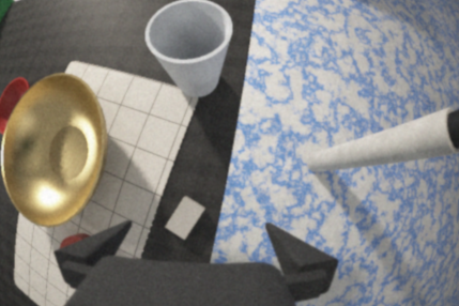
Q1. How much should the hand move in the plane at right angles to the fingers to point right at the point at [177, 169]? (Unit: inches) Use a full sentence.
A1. To aim the arm at the point at [177, 169], jog it 1.1 in left and 0.8 in up.

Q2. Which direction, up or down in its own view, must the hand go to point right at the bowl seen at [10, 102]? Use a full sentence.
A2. As shown by the wrist cam, the gripper reaches the bowl seen at [10, 102] in aim by moving up.

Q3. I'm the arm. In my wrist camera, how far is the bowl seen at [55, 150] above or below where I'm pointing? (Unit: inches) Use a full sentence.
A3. The up/down move of the end effector in its own frame that lines it up with the bowl seen at [55, 150] is 1.7 in up.

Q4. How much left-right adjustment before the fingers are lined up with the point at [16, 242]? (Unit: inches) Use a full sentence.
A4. Compared with the fingertips, the point at [16, 242] sits off to the side by 12.3 in left.

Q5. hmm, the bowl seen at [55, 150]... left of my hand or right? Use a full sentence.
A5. Relative to the end effector, the bowl seen at [55, 150] falls on the left.

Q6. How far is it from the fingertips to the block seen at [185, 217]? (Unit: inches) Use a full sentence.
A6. The gap from the gripper tips to the block seen at [185, 217] is around 2.9 in.

